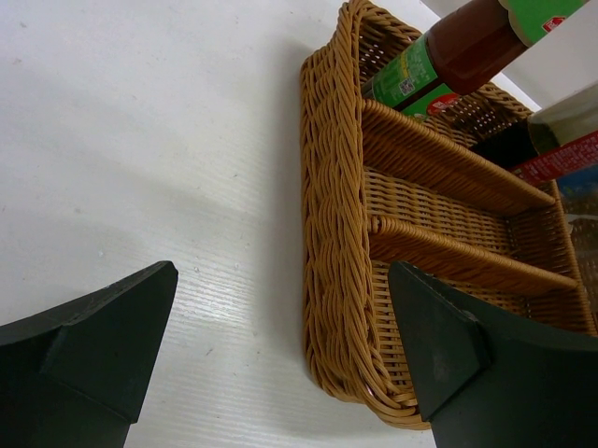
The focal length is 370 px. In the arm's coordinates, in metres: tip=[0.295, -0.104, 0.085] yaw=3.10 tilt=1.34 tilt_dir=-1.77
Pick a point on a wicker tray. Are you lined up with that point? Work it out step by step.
Wicker tray: pixel (395, 190)
Going straight down, the gripper lands at: (212, 303)
Gap right in the picture ≈ 0.148 m
Gap up in the picture ≈ 0.109 m
Picture right, in the arm's axes = (cos(yaw), sin(yaw)) = (cos(3.10), sin(3.10)) = (-0.999, 0.042)
Picture up, in the arm's axes = (-sin(yaw), cos(yaw)) = (-0.042, -0.999)
Move = gap right * picture right + gap up * picture up = 0.148 * (-0.999, 0.042) + 0.109 * (-0.042, -0.999) = (-0.152, -0.103) m
Target = tip + move = (0.295, -0.104) + (-0.152, -0.103) = (0.143, -0.207) m
Distance to move = sqrt((-0.152)^2 + (-0.103)^2) = 0.184 m
Lined up (within 0.02 m)? 0.184 >= 0.02, so no
